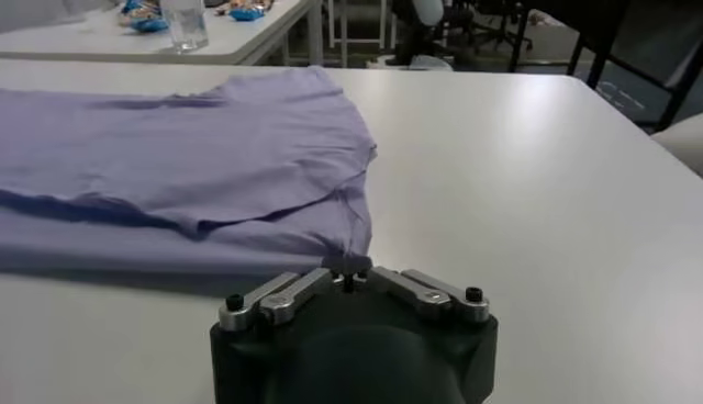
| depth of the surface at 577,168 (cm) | 36 |
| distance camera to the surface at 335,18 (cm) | 383 |
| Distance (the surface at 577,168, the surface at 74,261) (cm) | 44 |
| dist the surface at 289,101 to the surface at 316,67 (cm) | 14 |
